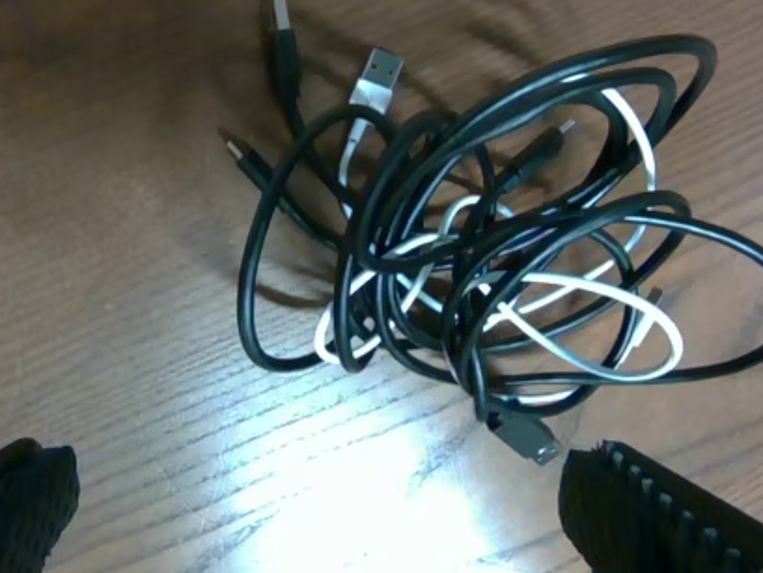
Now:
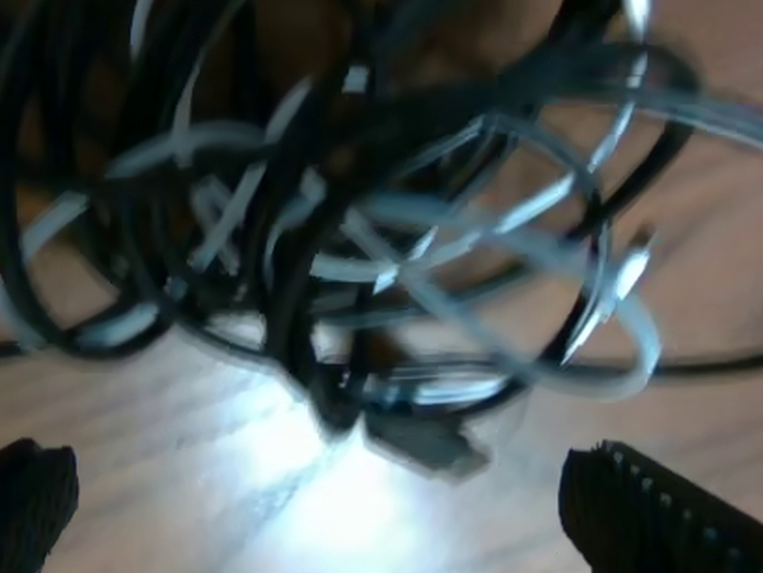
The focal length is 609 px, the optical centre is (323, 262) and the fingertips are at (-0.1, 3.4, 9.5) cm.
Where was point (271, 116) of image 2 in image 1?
[438, 231]
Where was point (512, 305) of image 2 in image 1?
[578, 337]
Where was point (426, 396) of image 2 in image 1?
[533, 395]
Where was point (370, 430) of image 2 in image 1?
[489, 426]
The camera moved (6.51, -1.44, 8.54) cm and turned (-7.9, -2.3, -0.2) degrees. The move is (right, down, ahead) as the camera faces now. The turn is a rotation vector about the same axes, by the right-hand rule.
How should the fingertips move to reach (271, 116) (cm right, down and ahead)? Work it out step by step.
In image 1: (438, 231)
Lens distortion: small
Without the rotation = (438, 231) rotated by (7.9, 2.3, 0.2) degrees = (466, 145)
Parallax in x = 466 - 271 = 195 px
Pixels from centre = 466 - 323 = 143 px
Depth = (focal length * move right - pixels from centre * move ahead) / parallax = (609 * 6.51 - 143 * 8.54) / 195 = (3964.59 - 1221.22) / 195 = 2743.37 / 195 = 14.1 cm
Right of the camera = (x - centre x) * depth / focal length = (271 - 323) * 14.1 / 609 = -1.2 cm
Down from the camera = (y - centre y) * depth / focal length = (116 - 262) * 14.1 / 609 = -3.4 cm
Offset = (right, down, depth) - fingertips = (-1.2, -3.4, 14.1) - (-0.1, 3.4, 9.5) = (-1.1, -6.8, 4.6) cm
Is that point where the fingertips would close? no
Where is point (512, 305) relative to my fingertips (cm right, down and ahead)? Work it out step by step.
In image 1: (578, 337)
Lens distortion: small
Without the rotation = (578, 337) rotated by (7.9, 2.3, 0.2) degrees = (605, 254)
Parallax in x = 605 - 512 = 93 px
Pixels from centre = 605 - 323 = 282 px
Depth = (focal length * move right - pixels from centre * move ahead) / parallax = (609 * 6.51 - 282 * 8.54) / 93 = (3964.59 - 2408.28) / 93 = 1556.31 / 93 = 16.7 cm
Right of the camera = (x - centre x) * depth / focal length = (512 - 323) * 16.7 / 609 = 5.2 cm
Down from the camera = (y - centre y) * depth / focal length = (305 - 262) * 16.7 / 609 = 1.2 cm
Offset = (right, down, depth) - fingertips = (5.2, 1.2, 16.7) - (-0.1, 3.4, 9.5) = (5.3, -2.2, 7.2) cm
Is that point where the fingertips would close? no
